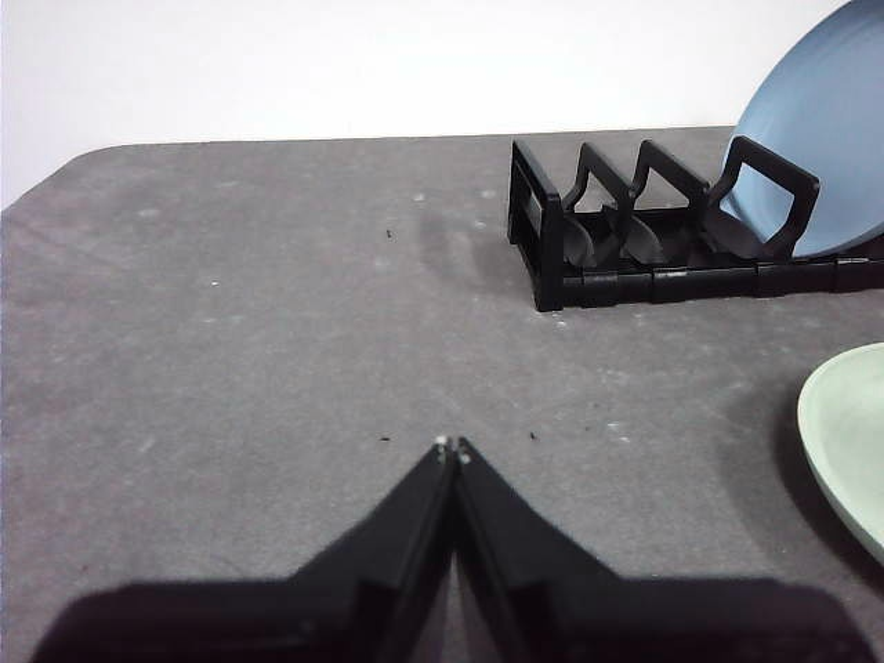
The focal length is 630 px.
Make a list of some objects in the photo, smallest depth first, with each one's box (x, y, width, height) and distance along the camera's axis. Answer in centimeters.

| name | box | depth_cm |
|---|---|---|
| light green plate | [798, 343, 86, 221] | 31.0 |
| black dish rack | [508, 137, 376, 174] | 43.2 |
| light blue plate | [722, 0, 162, 257] | 47.0 |

